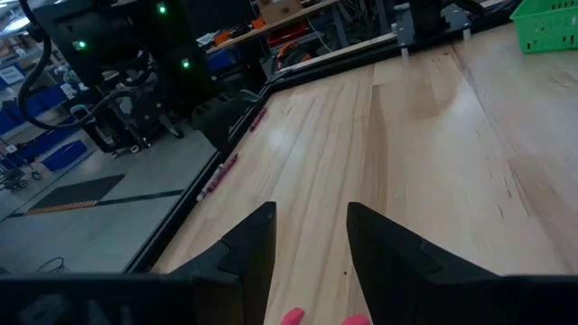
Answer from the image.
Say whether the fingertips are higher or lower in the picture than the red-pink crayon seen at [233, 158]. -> lower
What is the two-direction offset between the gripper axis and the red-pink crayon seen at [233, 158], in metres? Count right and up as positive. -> (-0.109, -0.104)
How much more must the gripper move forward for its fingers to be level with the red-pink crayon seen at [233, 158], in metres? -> 0.376
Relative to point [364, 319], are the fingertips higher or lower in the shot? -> higher
